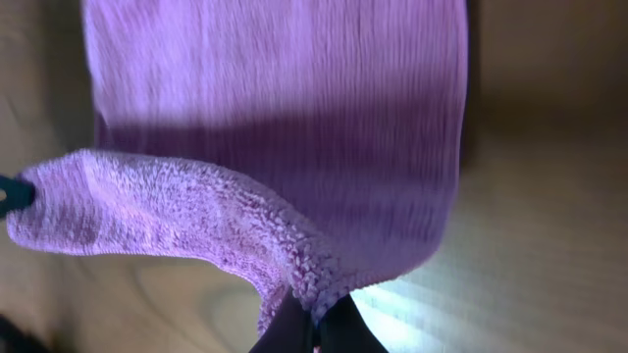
the depth at the surface at column 474, row 33? I need it in mm. A rough figure will do. The camera is 138 mm from the surface at column 474, row 33.
How far is the surface at column 130, row 181 from where the picture was taken? I need it in mm. A rough figure will do. Close to 198 mm.
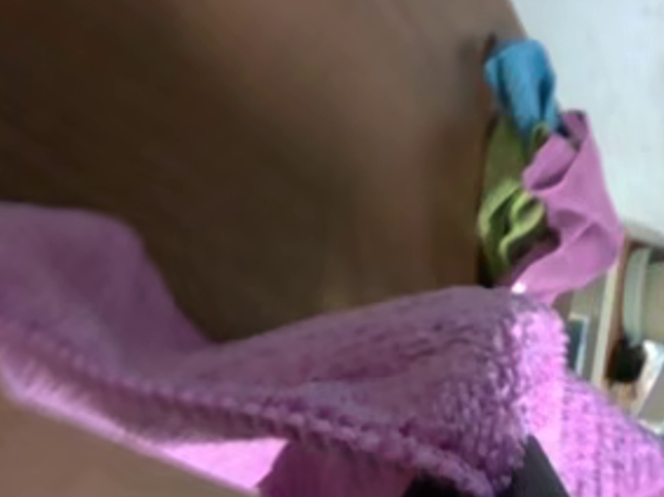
the depth at the surface at column 238, row 127? I need it in mm. A rough figure will do. The camera is 356 mm from the surface at column 238, row 127.
How far is the surface at column 240, row 176 from where the picture was taken? I need it in mm. A rough figure will do. Close to 363 mm.
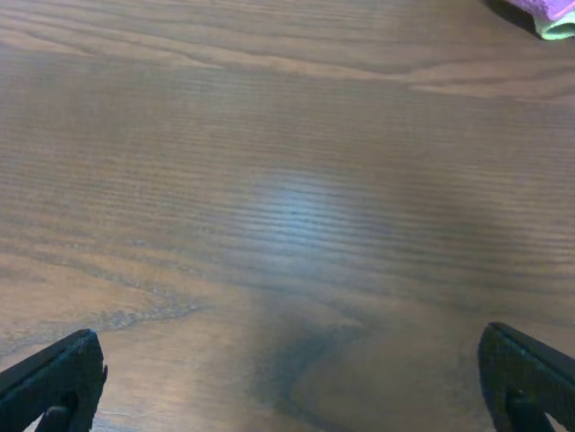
the depth at the surface at column 310, row 177? I need it in mm. A rough figure will do. The camera is 238 mm from the surface at column 310, row 177.
How far is the surface at column 162, row 54 from where the picture was taken? I need it in mm. A rough figure will do. Close to 294 mm.
